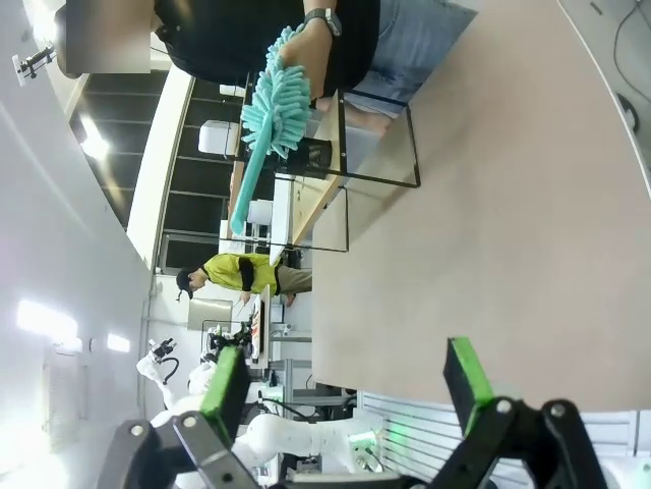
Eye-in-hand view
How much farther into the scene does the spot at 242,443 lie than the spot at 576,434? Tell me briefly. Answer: by 85 centimeters
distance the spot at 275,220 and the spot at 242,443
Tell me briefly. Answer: ~176 centimeters
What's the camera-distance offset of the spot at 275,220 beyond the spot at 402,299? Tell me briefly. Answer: The spot at 275,220 is farther by 181 centimeters.
